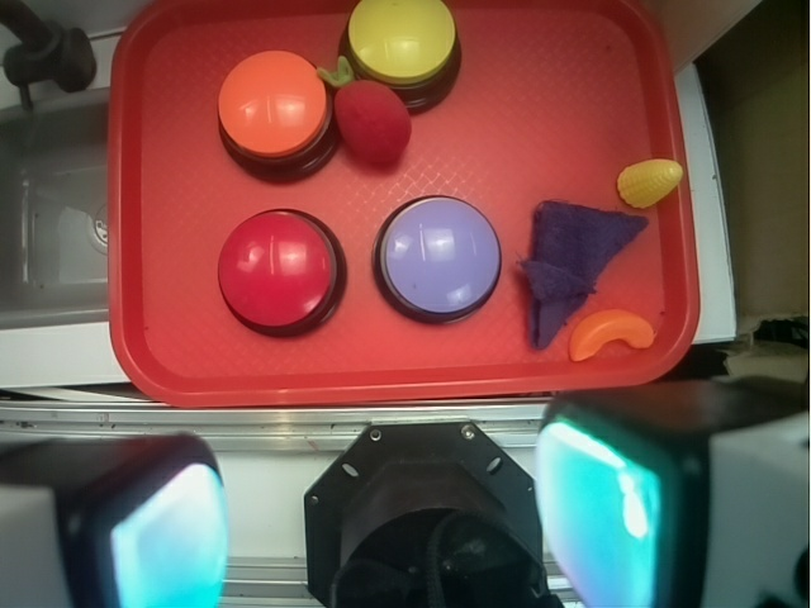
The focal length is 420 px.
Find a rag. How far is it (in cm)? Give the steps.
Position in the image: (569, 260)
Opposite edges: (532, 237), (594, 287)
Span in pixels = sqrt((594 - 532)^2 + (287 - 237)^2) = 80 px
True span ≈ 5.3 cm
Depth = focal length * true span / span in pixels = 420 * 5.3 / 80 = 27.8 cm
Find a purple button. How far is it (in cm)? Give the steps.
Position in the image: (440, 253)
Opposite edges: (374, 260), (501, 260)
Span in pixels = 501 - 374 = 127 px
True span ≈ 8.2 cm
Depth = focal length * true span / span in pixels = 420 * 8.2 / 127 = 27.1 cm
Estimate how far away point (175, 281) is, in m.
0.29
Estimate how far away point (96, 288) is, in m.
0.29
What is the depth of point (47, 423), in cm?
28.4
